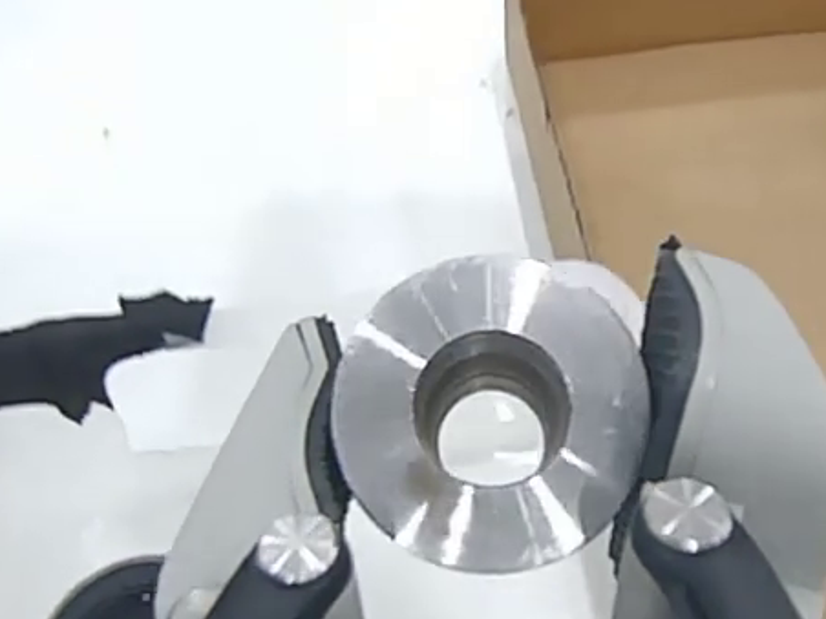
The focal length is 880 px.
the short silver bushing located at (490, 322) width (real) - 4 centimeters
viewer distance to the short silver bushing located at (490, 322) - 11 centimeters
